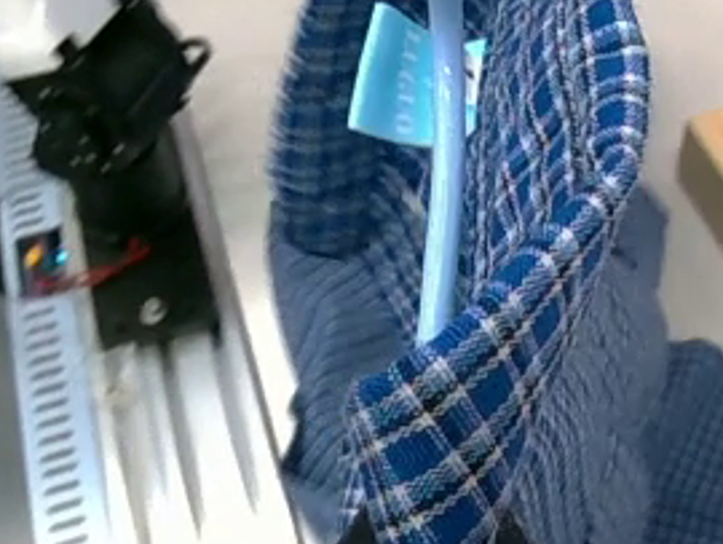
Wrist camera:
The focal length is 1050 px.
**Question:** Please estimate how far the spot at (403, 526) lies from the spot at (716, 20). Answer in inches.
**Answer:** 28.2

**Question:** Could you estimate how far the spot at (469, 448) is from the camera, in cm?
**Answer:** 10.0

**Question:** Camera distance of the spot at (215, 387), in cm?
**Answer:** 59.3

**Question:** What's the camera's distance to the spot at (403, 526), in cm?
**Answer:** 10.0

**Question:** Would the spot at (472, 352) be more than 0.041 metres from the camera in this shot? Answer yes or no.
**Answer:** yes

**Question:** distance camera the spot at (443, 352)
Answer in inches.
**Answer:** 3.8

